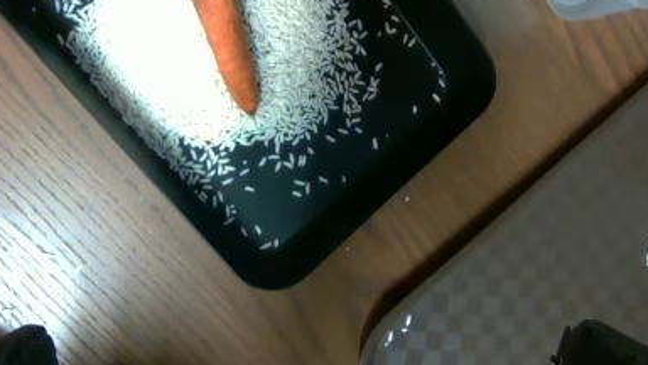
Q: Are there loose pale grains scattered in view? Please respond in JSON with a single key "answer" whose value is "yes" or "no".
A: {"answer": "yes"}
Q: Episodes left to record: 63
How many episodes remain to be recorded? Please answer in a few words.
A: 63 episodes
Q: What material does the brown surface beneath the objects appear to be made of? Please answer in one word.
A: Wood
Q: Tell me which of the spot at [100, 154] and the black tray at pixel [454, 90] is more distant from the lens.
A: The black tray at pixel [454, 90]
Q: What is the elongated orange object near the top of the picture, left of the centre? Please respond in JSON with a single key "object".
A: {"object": "carrot"}
